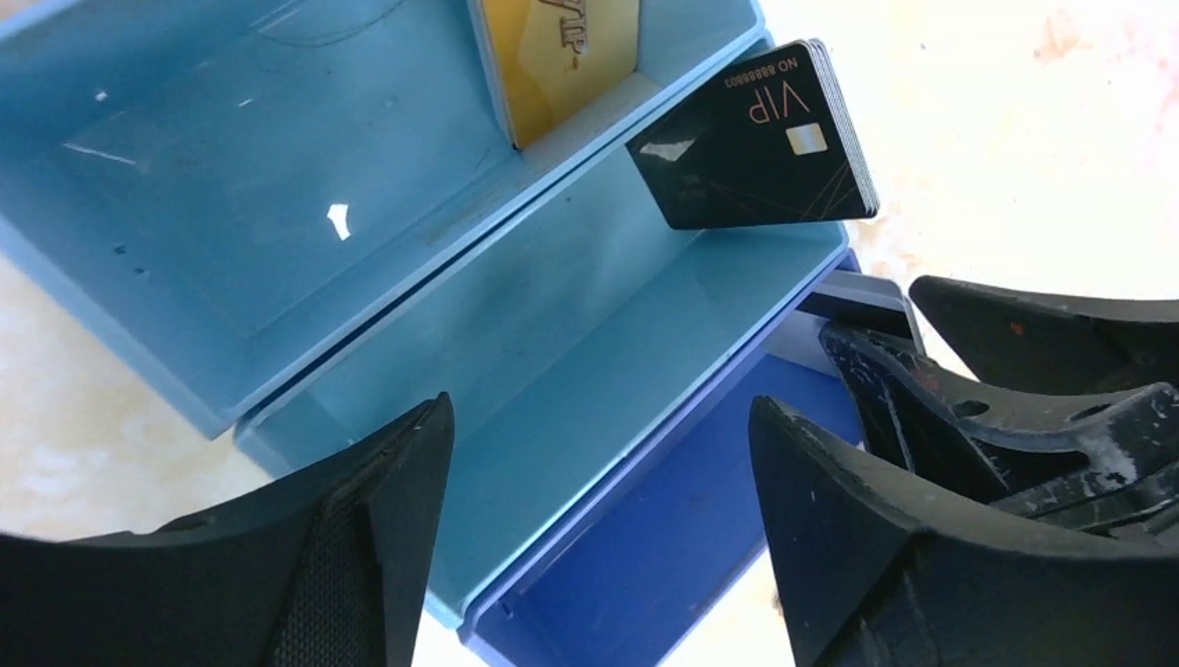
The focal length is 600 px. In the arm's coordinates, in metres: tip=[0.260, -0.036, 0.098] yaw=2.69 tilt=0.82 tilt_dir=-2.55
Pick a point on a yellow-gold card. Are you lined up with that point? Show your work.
Yellow-gold card: pixel (562, 40)
Going straight down, the gripper lands at: (491, 349)
Gap right in the picture ≈ 0.012 m
Gap up in the picture ≈ 0.099 m
Picture right, in the arm's axes = (cos(yaw), sin(yaw)) = (cos(2.69), sin(2.69)) = (-0.900, 0.436)
Picture up, in the arm's axes = (-sin(yaw), cos(yaw)) = (-0.436, -0.900)
Move = gap right × picture right + gap up × picture up = 0.012 × (-0.900, 0.436) + 0.099 × (-0.436, -0.900) = (-0.054, -0.084) m
New position = tip + move = (0.260, -0.036) + (-0.054, -0.084) = (0.206, -0.120) m
Length of the move = √((-0.054)² + (-0.084)²) = 0.100 m
Lined up (within 0.02 m)? 0.100 ≥ 0.02, so no
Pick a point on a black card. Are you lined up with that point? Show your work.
Black card: pixel (747, 159)
Going straight down, the gripper lands at: (491, 349)
Gap right in the picture ≈ 0.066 m
Gap up in the picture ≈ 0.065 m
Picture right, in the arm's axes = (cos(yaw), sin(yaw)) = (cos(2.69), sin(2.69)) = (-0.900, 0.436)
Picture up, in the arm's axes = (-sin(yaw), cos(yaw)) = (-0.436, -0.900)
Move = gap right × picture right + gap up × picture up = 0.066 × (-0.900, 0.436) + 0.065 × (-0.436, -0.900) = (-0.088, -0.030) m
New position = tip + move = (0.260, -0.036) + (-0.088, -0.030) = (0.172, -0.066) m
Length of the move = √((-0.088)² + (-0.030)²) = 0.093 m
Lined up (within 0.02 m)? 0.093 ≥ 0.02, so no
